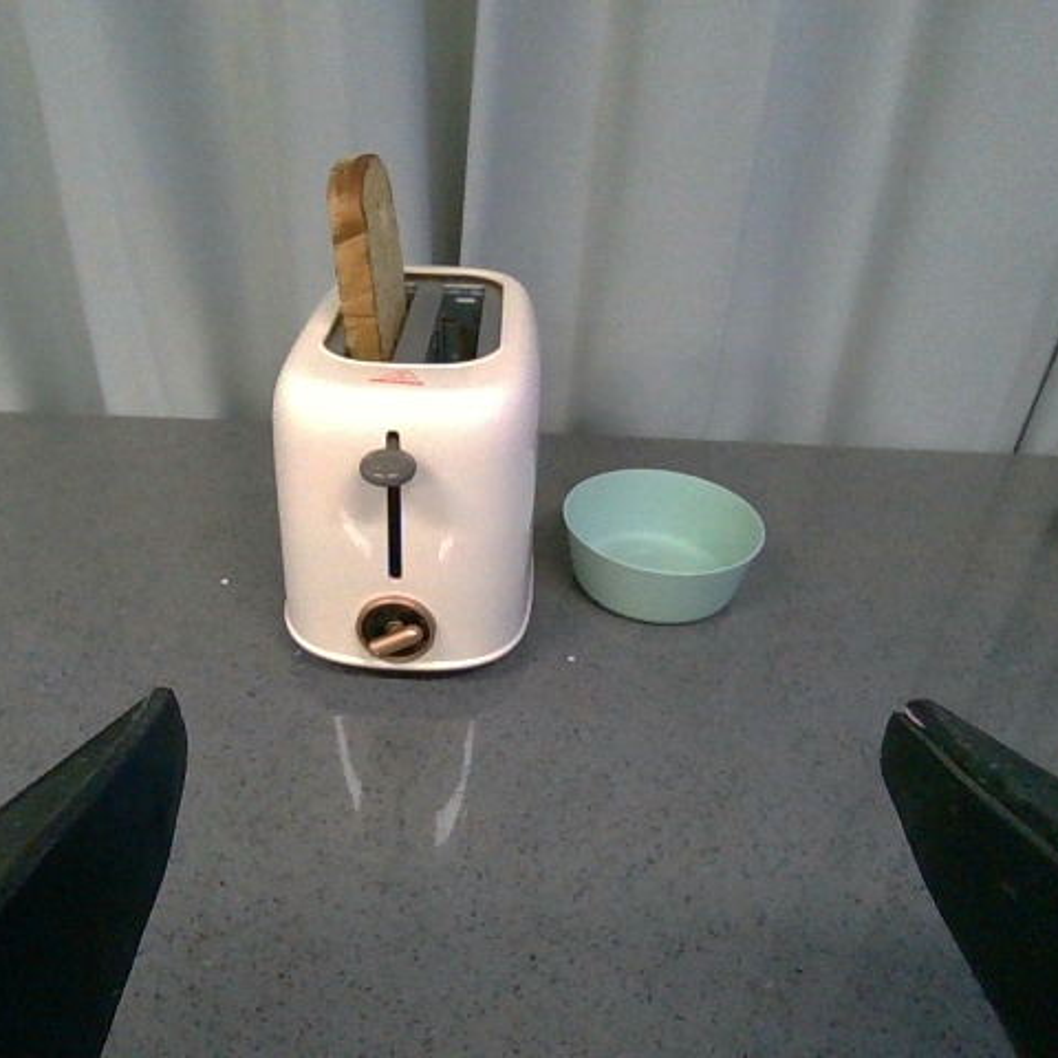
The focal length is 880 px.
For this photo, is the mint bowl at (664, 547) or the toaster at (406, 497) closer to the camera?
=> toaster
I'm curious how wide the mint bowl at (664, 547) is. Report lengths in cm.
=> 11.3
